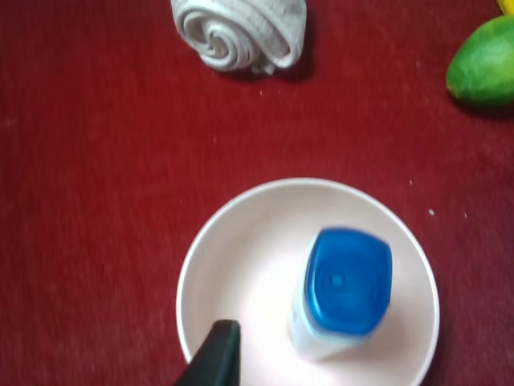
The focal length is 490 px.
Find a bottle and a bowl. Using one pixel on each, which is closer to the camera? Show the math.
Bottle: at (341, 297), depth ≈ 17.7 cm
Bowl: at (243, 267), depth ≈ 32.4 cm
Comparison: 17.7 < 32.4
Answer: bottle
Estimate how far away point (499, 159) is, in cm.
36.3
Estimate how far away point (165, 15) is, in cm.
39.7
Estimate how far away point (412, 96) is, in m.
0.38
